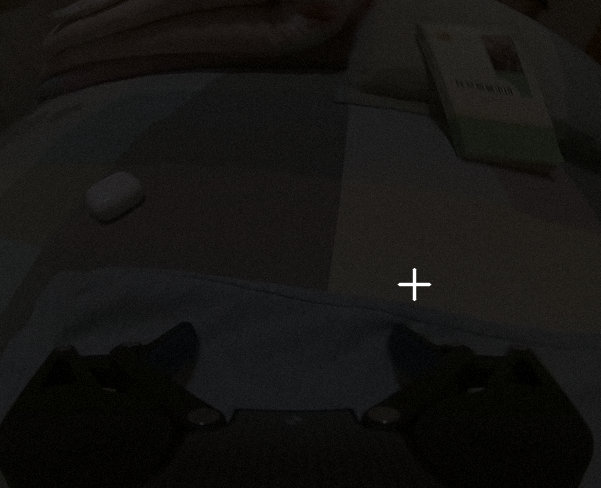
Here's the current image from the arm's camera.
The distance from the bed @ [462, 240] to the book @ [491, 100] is 9.6 inches.
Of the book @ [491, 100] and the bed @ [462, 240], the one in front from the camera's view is the bed.
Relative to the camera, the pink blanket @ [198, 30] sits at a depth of 18.4 inches.
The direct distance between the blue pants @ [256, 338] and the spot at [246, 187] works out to 5.4 inches.
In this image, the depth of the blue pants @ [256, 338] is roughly 5.7 inches.
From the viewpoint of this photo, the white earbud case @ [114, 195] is 8.3 inches away.
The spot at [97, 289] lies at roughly 6.1 inches from the camera.
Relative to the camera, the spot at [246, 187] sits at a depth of 9.6 inches.
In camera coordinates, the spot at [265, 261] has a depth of 7.3 inches.
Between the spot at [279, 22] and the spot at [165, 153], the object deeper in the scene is the spot at [279, 22].
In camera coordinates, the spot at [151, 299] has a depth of 6.2 inches.
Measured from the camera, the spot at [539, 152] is 11.4 inches away.
